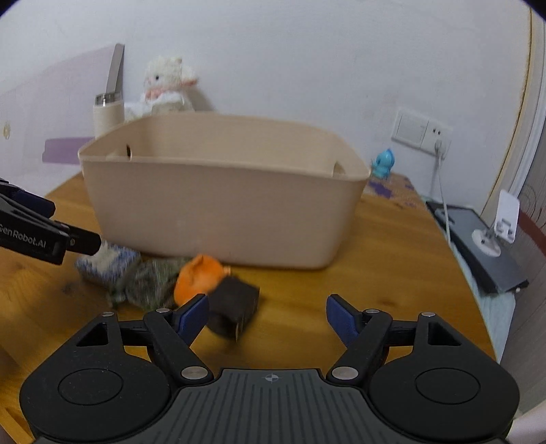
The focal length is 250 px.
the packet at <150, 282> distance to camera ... 0.21 m
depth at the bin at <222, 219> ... 0.22 m
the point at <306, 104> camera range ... 0.57 m
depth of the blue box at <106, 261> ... 0.22 m
